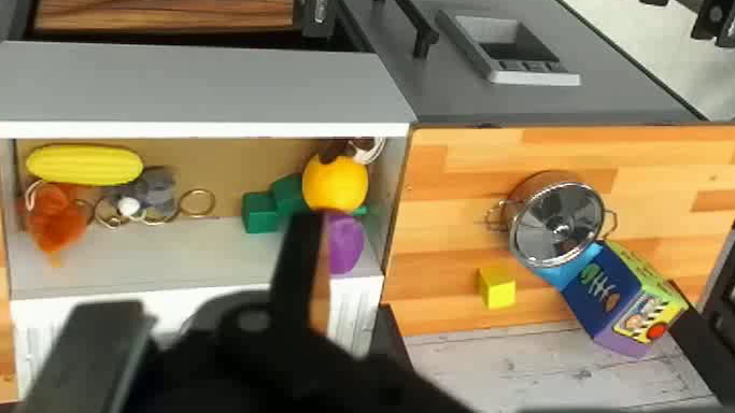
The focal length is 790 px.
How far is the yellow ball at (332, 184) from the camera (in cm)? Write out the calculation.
Actual span ≈ 6.3 cm
Edges: (302, 184), (367, 184)
Span in pixels = 367 − 302 = 65 px
Depth = focal length × actual span ÷ span in pixels = 790 × 6.3 ÷ 65 = 76.6 cm
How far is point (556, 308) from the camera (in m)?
0.855
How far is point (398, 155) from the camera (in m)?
0.709
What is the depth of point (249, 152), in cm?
76.6
